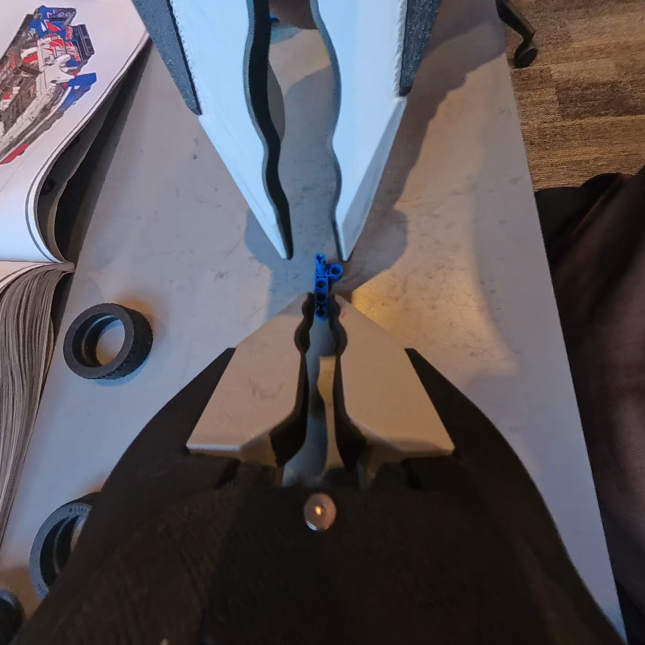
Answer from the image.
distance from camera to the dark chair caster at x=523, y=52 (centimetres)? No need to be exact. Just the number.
94

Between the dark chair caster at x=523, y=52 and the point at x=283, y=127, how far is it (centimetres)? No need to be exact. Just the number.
137

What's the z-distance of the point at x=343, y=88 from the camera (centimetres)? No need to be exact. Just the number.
8

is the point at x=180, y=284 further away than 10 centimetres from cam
Yes.

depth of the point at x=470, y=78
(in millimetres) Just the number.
178

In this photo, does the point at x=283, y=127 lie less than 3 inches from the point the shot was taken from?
No.

